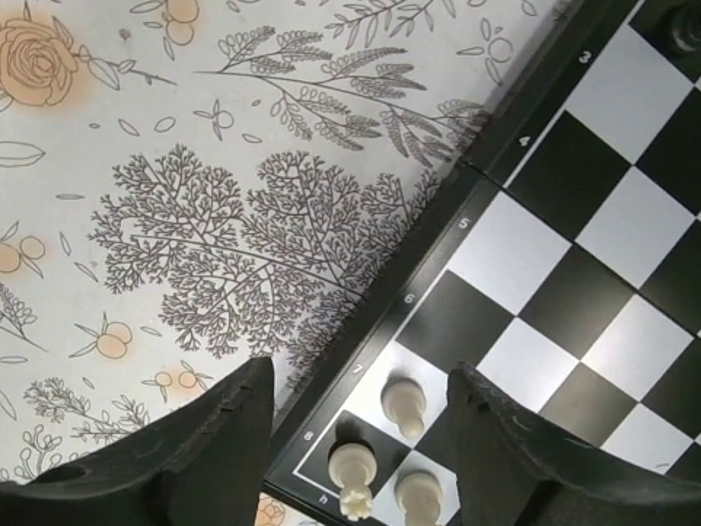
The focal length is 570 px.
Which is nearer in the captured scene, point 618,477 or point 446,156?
point 618,477

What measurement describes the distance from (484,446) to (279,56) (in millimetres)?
146

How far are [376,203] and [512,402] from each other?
11.1 cm

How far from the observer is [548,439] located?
3.54 inches

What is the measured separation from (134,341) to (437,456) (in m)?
0.12

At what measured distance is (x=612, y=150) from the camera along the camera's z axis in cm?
19.1

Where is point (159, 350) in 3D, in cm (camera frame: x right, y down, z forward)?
(-7.2, 3.3, 21.3)

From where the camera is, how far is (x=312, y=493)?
0.694 feet

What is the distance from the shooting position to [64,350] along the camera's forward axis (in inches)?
8.31

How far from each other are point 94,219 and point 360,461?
128 mm

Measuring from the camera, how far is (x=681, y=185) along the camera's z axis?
195mm

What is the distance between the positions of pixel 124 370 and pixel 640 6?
21.8 cm

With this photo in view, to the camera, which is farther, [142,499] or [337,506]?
[337,506]

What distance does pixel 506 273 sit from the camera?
198 mm

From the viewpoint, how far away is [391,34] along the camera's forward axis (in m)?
0.20

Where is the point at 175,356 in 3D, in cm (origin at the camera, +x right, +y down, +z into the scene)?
(-6.6, 3.5, 21.4)

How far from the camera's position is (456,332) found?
201 mm

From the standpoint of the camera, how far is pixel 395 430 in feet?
0.68

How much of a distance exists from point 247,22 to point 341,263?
0.09 metres

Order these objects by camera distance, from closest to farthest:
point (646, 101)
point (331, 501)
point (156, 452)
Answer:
point (156, 452), point (646, 101), point (331, 501)

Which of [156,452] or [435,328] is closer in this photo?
[156,452]

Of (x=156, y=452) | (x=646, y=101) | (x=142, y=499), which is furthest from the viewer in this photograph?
(x=646, y=101)

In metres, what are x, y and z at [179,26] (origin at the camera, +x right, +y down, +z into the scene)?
(-0.055, -0.077, 0.190)
